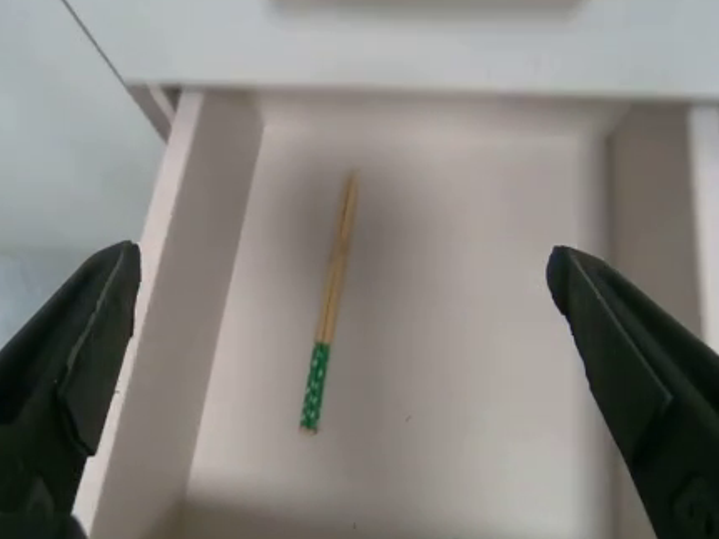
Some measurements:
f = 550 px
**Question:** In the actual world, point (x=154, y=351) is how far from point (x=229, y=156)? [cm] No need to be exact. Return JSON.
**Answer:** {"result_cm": 18}

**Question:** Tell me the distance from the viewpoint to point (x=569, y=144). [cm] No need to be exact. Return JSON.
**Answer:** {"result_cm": 48}

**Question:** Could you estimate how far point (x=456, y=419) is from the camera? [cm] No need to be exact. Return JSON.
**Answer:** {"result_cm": 43}

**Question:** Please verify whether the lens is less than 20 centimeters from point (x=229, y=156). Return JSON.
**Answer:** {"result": false}

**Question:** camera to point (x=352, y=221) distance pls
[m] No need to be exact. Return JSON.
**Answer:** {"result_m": 0.49}

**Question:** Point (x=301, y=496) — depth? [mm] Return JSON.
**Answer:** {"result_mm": 424}

